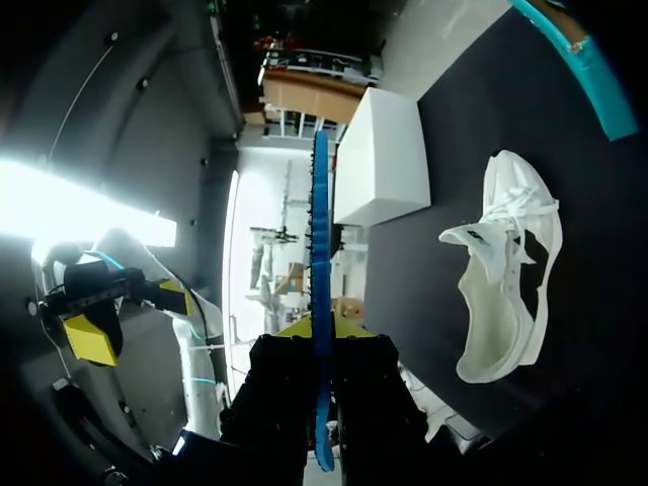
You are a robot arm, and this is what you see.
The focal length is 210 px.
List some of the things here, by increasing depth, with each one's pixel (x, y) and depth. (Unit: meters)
1. white box: [382, 175]; 0.410 m
2. cardboard box: [347, 307]; 2.842 m
3. cardboard box: [324, 101]; 2.908 m
4. cardboard box: [256, 117]; 4.196 m

